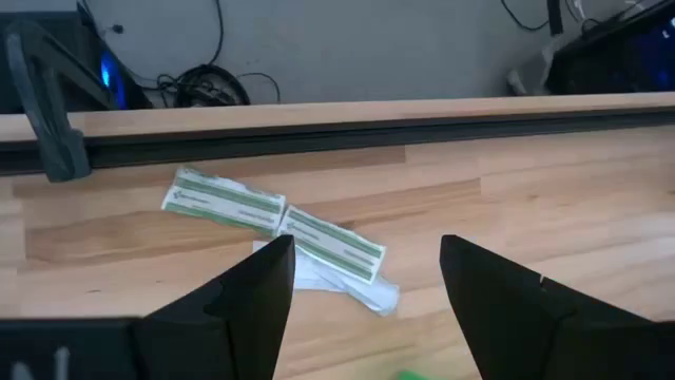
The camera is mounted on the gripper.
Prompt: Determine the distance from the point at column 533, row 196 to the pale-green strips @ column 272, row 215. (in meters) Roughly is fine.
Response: 0.26

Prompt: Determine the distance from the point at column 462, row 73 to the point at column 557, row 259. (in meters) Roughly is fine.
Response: 1.08

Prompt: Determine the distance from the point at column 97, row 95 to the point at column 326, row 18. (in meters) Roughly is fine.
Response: 1.00

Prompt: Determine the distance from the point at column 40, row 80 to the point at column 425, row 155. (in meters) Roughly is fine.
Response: 0.28

